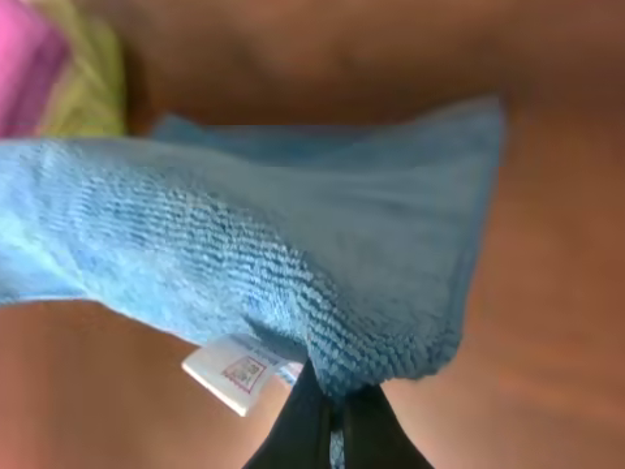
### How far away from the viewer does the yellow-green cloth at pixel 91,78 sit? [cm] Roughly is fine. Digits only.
39

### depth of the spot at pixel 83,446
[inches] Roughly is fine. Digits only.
16

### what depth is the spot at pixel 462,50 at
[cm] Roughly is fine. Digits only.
29

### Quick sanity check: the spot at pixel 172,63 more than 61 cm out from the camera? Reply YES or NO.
NO

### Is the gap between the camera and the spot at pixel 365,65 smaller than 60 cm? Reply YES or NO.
YES

